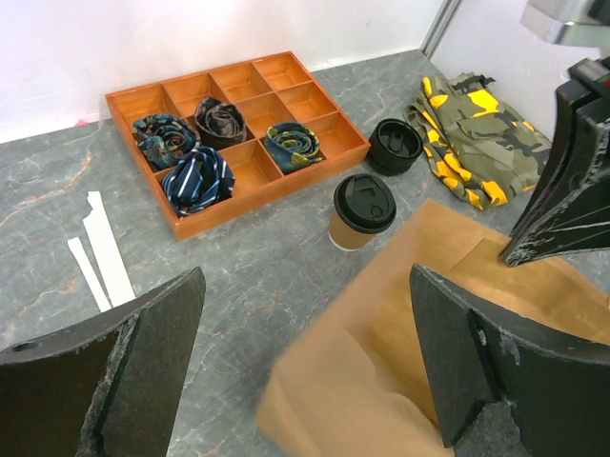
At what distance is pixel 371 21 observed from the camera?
77.0 cm

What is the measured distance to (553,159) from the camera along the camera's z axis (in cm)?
22.7

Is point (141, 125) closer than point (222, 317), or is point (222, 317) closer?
point (222, 317)

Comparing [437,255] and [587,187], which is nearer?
[587,187]

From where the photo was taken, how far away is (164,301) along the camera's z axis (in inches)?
4.30

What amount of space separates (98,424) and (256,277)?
0.453 metres

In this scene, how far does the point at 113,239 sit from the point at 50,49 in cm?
27.0

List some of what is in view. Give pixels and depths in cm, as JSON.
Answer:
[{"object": "camouflage cloth", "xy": [477, 143], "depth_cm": 71.1}, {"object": "orange divided tray", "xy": [252, 171], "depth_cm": 61.0}, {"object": "takeout coffee", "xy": [363, 211], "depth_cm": 49.3}]

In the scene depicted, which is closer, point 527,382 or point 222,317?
point 527,382

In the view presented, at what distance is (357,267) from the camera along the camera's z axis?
569mm

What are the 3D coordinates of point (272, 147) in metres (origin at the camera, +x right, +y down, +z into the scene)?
(-0.059, -0.128, 0.576)

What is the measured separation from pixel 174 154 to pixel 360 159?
1.025 ft

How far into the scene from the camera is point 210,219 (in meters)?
0.529

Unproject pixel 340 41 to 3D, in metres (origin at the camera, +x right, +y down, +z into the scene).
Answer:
(0.063, -0.392, 0.771)

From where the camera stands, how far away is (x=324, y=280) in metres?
0.546

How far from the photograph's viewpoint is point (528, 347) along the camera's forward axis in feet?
0.234

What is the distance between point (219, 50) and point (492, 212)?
0.565 meters

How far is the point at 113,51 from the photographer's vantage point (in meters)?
0.546
